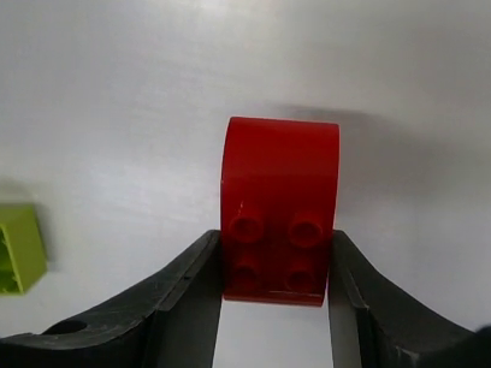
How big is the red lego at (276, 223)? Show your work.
Actual span ≈ 5.4 cm
Endpoints: (271, 302), (283, 121)
Span in pixels = √((283 - 271)² + (302 - 121)²) = 181 px
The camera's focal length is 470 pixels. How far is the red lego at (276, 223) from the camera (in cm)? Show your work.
Depth = focal length · actual span / span in pixels = 470 · 5.4 / 181 = 14.0 cm
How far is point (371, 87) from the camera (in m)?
0.17
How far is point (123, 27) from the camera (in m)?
0.17
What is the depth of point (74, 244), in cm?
20.2
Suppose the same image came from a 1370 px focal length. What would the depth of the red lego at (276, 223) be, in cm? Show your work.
Depth = focal length · actual span / span in pixels = 1370 · 5.4 / 181 = 40.9 cm
